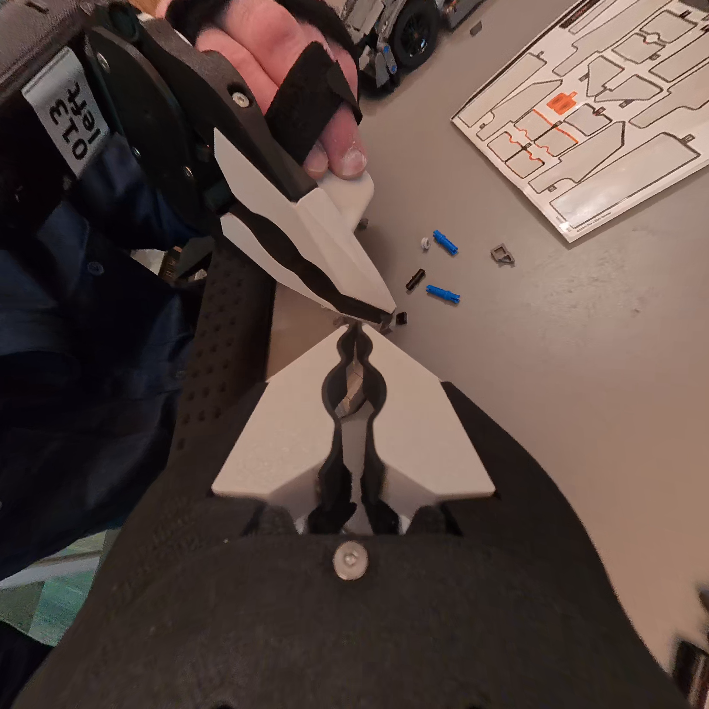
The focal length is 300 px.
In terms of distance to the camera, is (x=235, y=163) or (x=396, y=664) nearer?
(x=396, y=664)

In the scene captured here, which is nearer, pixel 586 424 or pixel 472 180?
pixel 586 424

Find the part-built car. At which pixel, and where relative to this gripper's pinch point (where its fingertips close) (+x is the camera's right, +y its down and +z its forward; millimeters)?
[395,34], offset (36, -271, 114)

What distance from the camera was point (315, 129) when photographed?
121 mm

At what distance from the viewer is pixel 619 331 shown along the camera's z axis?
0.140m

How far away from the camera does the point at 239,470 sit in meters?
0.068

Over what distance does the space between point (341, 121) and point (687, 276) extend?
6.64 inches

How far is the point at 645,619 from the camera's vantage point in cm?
10.8

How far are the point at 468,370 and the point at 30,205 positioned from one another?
21.5 cm

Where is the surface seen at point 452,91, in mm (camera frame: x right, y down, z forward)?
(84, -225, 254)

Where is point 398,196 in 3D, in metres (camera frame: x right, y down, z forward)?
(0.036, -0.131, 0.247)

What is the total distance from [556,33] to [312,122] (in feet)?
0.724

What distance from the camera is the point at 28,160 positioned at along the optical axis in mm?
114

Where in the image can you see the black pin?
(415, 278)

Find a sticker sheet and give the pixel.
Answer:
[594, 115]

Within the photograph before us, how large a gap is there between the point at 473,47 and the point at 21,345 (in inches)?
17.70

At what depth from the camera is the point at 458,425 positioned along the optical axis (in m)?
0.080

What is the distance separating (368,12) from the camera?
0.916ft

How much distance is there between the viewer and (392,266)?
0.744 feet
